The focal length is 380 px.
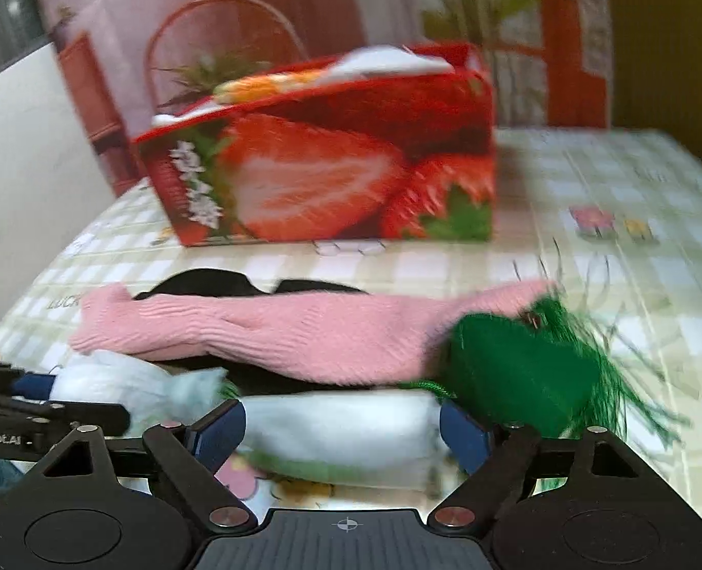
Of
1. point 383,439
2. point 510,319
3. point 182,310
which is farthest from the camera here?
point 182,310

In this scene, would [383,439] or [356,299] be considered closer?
[383,439]

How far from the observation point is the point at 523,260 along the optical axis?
0.830 ft

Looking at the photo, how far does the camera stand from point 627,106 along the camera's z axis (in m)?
0.439

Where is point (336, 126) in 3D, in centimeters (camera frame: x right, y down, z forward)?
(-0.9, -10.8, 24.8)

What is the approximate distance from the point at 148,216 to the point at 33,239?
32.43 inches

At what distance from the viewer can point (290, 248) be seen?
32.6 cm

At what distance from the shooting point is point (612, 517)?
4.5cm

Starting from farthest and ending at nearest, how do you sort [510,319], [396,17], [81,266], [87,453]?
[396,17] → [81,266] → [510,319] → [87,453]

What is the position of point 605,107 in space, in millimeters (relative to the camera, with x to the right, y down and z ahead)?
(398, -287, 456)

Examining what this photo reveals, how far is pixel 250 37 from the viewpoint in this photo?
579 millimetres

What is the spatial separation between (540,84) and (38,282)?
0.813 m

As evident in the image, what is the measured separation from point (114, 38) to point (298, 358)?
3.013ft

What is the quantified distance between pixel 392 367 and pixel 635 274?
7.52 inches

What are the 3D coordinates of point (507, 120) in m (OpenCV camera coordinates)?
(0.250, -0.266, 0.539)

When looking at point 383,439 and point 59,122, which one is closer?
point 383,439

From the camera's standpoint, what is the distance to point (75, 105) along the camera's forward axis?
2.557 ft

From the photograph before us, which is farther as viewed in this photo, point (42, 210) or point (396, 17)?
point (42, 210)

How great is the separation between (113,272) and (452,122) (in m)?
0.378

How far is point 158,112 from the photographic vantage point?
2.455 feet

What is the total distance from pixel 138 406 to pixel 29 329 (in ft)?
0.982

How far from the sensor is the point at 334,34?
541 mm

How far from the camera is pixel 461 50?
0.364 meters
